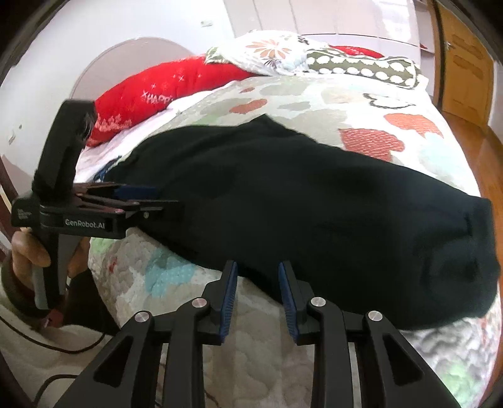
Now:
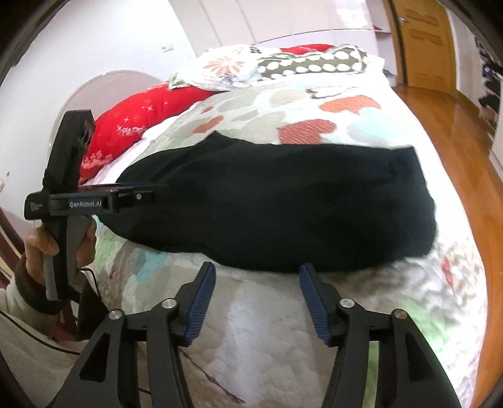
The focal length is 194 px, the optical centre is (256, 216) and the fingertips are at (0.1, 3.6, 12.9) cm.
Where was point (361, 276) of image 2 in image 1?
[427, 332]
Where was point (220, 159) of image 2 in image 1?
[277, 151]
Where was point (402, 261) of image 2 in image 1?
[461, 320]
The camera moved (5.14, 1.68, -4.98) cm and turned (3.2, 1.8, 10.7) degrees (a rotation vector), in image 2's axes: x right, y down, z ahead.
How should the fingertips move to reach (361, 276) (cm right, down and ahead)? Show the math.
Same point in image 1: (427, 332)
Lens distortion: too large to triangulate
Depth ≈ 12.4 cm
Right of the camera ≈ 7.8 cm
Down from the camera ≈ 4.4 cm
Offset = (right, down, depth) − fingertips = (7.8, 4.4, 12.4) − (0.1, 3.6, 12.9) = (7.7, 0.8, -0.5) cm
Between the fingers? no
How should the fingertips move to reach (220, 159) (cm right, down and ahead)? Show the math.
Same point in image 1: (277, 151)
Lens distortion: small
Corrected for the turn = (277, 151) rotated by (-3.2, -1.8, -10.7) degrees = (259, 161)
Parallax in x = 259 − 220 = 39 px
Pixels from centre = 259 − 256 = 3 px
Depth = (focal length × move right − pixels from centre × move ahead) ÷ parallax = (194 × 5.14 − 3 × (-4.98)) ÷ 39 = (997.16 − (-14.94)) ÷ 39 = 1012.1 ÷ 39 = 26.0 cm
Right of the camera ≈ -4.9 cm
Down from the camera ≈ -7.9 cm
Offset = (right, down, depth) − fingertips = (-4.9, -7.9, 26.0) − (0.1, 3.6, 12.9) = (-5.0, -11.5, 13.1) cm
Between the fingers? no
